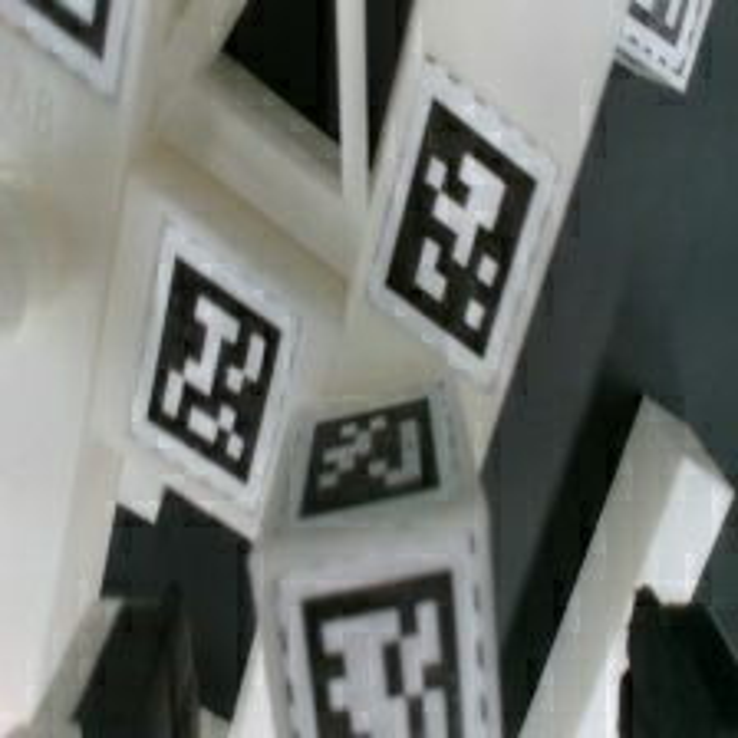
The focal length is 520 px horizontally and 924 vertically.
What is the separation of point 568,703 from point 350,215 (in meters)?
0.168

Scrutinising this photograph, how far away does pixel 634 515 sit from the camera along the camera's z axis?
0.196 metres

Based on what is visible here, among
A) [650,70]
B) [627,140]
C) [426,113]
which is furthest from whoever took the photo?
[627,140]

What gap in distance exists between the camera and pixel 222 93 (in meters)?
0.095

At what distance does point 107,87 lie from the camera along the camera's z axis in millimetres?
87

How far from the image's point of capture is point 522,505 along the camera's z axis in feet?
0.707

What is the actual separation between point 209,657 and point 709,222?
0.225 m

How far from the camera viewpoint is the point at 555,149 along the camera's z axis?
0.088 m

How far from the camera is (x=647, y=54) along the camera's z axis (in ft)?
0.496

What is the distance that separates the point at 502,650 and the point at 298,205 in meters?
0.175

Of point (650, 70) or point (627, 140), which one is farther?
point (627, 140)

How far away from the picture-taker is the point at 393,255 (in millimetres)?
92

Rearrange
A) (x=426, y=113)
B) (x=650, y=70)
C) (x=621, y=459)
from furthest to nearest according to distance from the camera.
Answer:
(x=621, y=459) > (x=650, y=70) > (x=426, y=113)

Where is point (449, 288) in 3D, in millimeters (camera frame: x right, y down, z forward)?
(13, -8, 93)

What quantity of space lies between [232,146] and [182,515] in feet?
0.476

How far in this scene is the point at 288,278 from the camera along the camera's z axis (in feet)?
0.309

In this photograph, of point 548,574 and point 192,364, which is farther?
point 548,574

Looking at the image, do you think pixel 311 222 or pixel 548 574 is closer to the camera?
pixel 311 222

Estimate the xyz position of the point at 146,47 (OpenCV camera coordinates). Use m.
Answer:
(-0.038, -0.030, 0.087)

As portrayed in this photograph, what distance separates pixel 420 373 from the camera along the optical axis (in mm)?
96

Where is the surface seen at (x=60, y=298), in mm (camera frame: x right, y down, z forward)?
(-57, -7, 94)

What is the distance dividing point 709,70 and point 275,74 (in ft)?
0.494

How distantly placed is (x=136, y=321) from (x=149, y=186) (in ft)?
0.047
